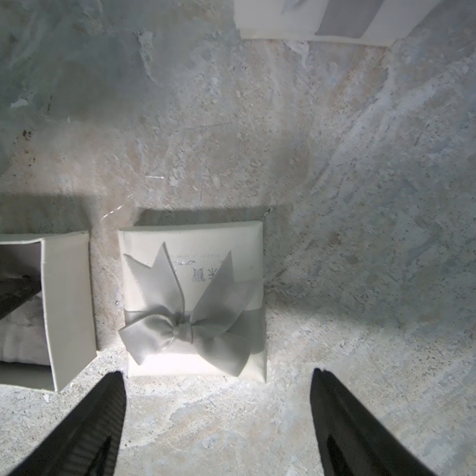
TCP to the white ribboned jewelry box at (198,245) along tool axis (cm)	5.1
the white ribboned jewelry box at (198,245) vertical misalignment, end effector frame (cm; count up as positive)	2.6
